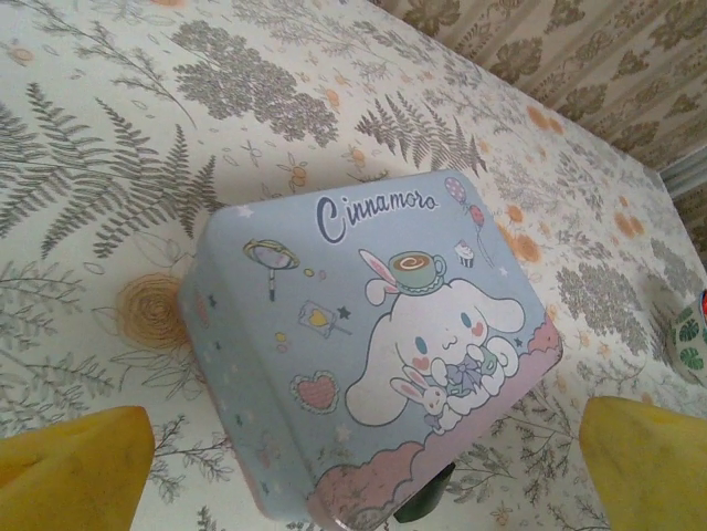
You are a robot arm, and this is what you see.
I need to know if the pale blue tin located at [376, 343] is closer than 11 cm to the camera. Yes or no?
No.
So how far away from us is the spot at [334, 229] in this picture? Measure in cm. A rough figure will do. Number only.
19
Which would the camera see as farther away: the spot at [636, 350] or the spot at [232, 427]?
spot at [636, 350]
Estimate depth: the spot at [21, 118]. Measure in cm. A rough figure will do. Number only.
22
